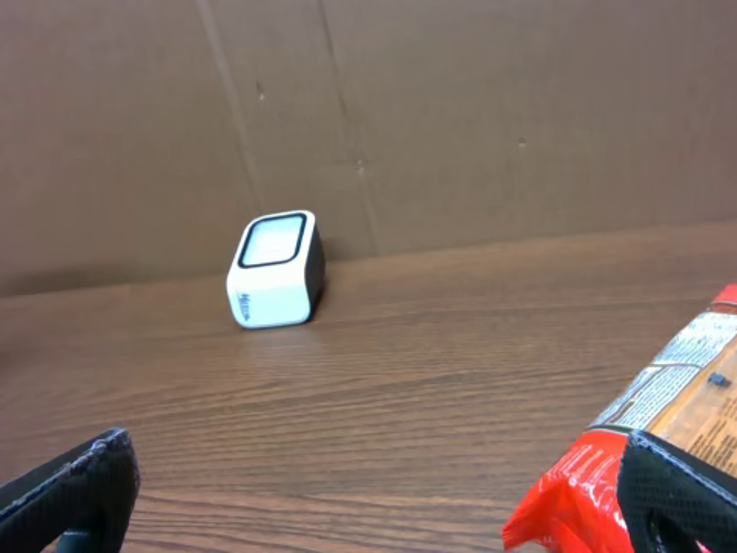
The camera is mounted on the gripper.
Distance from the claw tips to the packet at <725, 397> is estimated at 249 mm.
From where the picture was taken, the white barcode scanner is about 518 mm away.
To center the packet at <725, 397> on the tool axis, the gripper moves 183 mm right and 95 mm down.
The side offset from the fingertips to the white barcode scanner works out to 106 mm left.
